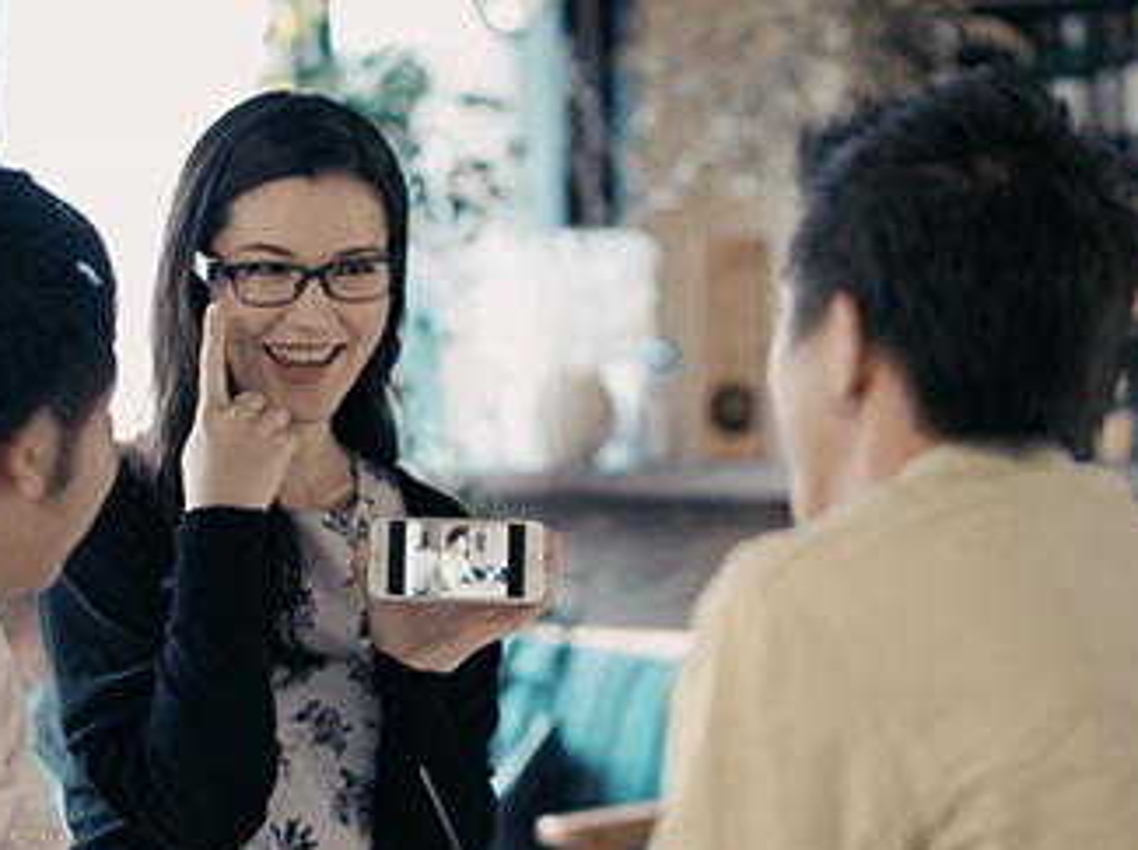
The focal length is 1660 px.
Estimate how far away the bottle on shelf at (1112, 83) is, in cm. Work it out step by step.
Opposite edges: (1115, 11), (1106, 137)
Physical size ≈ 33.7 cm
Size in the image = sqrt((1115 - 1106)^2 + (137 - 11)^2) = 126 px
Distance from the camera = focal length * physical size / size in the image = 1660 * 33.7 / 126 = 444.0 cm
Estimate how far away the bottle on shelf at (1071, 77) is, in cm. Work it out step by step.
Opposite edges: (1070, 12), (1076, 126)
Physical size ≈ 31.1 cm
Size in the image = sqrt((1076 - 1070)^2 + (126 - 12)^2) = 114 px
Distance from the camera = focal length * physical size / size in the image = 1660 * 31.1 / 114 = 452.9 cm
